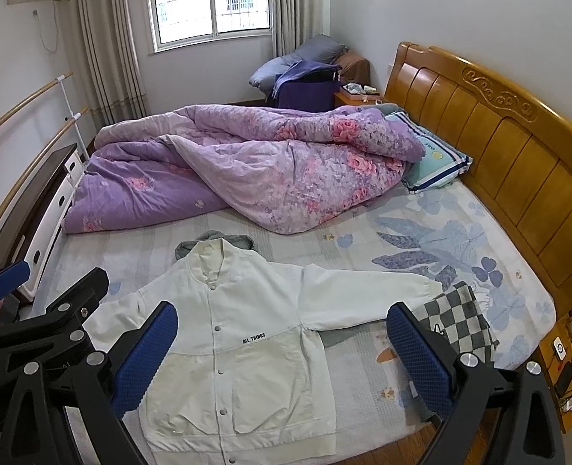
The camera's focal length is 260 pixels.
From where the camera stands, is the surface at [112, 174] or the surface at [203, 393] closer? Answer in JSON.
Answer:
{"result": "surface at [203, 393]"}
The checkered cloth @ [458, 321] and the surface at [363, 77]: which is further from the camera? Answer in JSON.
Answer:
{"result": "surface at [363, 77]"}
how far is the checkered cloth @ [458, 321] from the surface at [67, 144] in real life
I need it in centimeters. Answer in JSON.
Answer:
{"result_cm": 326.8}
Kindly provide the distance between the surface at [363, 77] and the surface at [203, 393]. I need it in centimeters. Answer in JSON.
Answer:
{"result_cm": 263.0}
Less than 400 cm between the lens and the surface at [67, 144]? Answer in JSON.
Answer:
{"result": true}
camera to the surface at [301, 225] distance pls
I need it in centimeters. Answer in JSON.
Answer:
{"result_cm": 96.9}
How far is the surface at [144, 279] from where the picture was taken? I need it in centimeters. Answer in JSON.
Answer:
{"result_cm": 82.3}
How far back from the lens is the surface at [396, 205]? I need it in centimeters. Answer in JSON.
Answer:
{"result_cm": 108.9}
